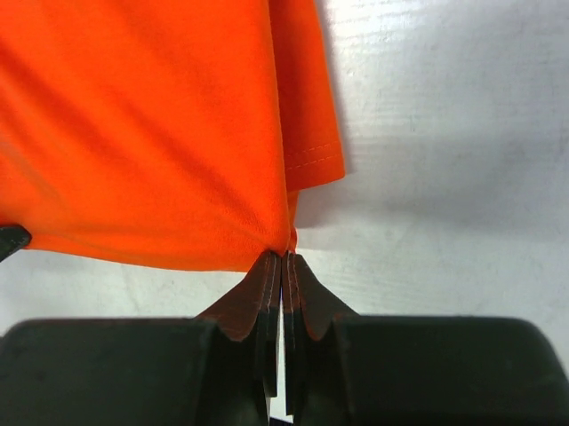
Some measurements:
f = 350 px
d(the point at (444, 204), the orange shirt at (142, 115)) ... 0.147 m
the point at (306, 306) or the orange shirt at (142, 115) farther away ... The orange shirt at (142, 115)
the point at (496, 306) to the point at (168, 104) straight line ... 0.189 m
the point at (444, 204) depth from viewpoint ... 0.164 m
